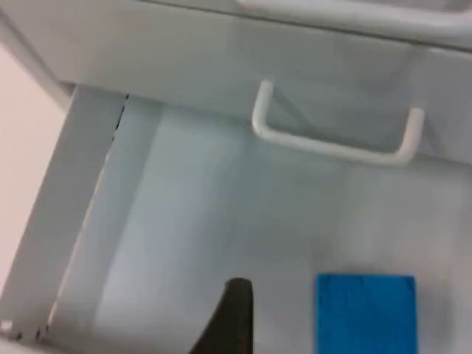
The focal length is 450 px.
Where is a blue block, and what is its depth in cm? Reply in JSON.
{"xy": [366, 313], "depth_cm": 23.6}
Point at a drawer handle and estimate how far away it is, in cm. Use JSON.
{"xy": [405, 153], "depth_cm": 19.1}
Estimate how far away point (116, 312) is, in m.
0.305
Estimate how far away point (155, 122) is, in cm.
32.4
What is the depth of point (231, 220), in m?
0.320
